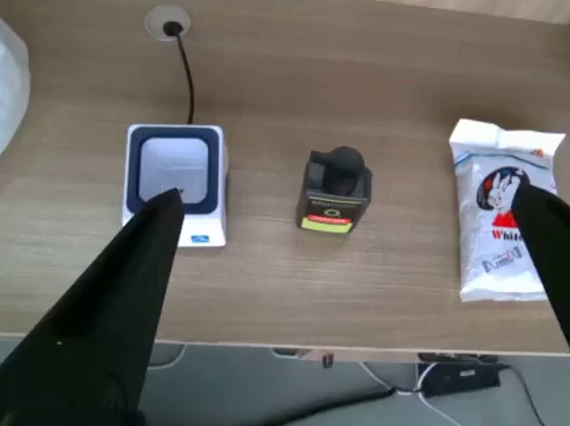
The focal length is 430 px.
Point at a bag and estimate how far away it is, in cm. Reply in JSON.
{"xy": [502, 158], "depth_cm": 50.1}
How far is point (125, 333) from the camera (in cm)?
8.4
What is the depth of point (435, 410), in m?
1.189
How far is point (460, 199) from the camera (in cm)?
50.5
